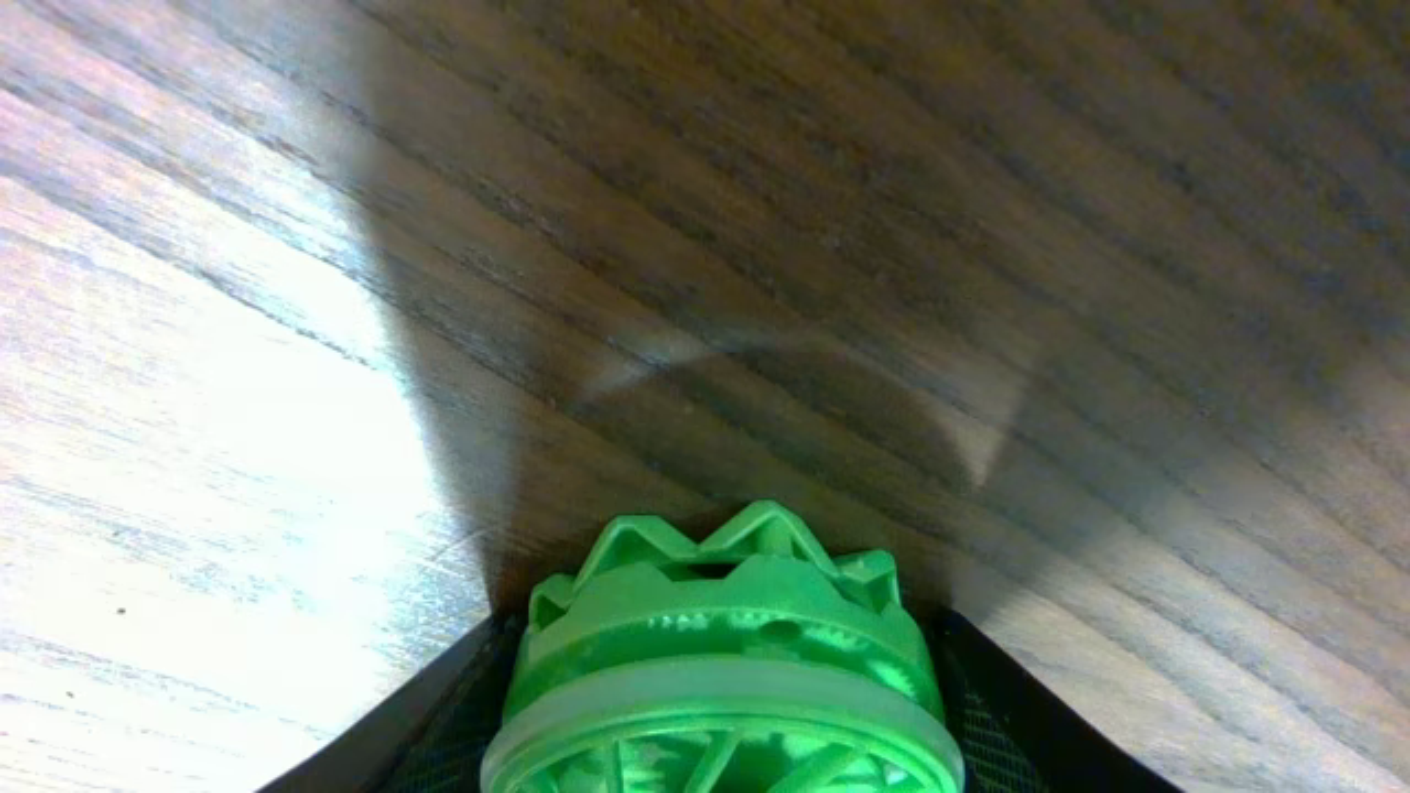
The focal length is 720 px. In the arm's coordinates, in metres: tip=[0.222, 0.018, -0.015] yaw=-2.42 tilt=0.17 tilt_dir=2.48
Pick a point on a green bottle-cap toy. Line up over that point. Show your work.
Green bottle-cap toy: at (721, 668)
Where the gripper would land: (703, 635)
Offset right in the image ≈ 0.001 m
Offset up in the image ≈ 0.023 m, after correcting for the viewing angle (in raw pixels, the point is below the landing spot)
Image right, in the arm's axes = (cos(yaw), sin(yaw)) = (cos(-2.42), sin(-2.42)) = (-0.751, -0.661)
Image up, in the arm's axes = (-sin(yaw), cos(yaw)) = (0.661, -0.751)
Move = offset right × image right + offset up × image up = 0.001 × (-0.751, -0.661) + 0.023 × (0.661, -0.751) = (0.014, -0.018) m
New position = tip + move = (0.222, 0.018) + (0.014, -0.018) = (0.236, 0.000) m
Distance to move = √(0.014² + (-0.018)²) = 0.023 m
Already lined up (within 0.02 m)? 0.023 ≥ 0.02, so no
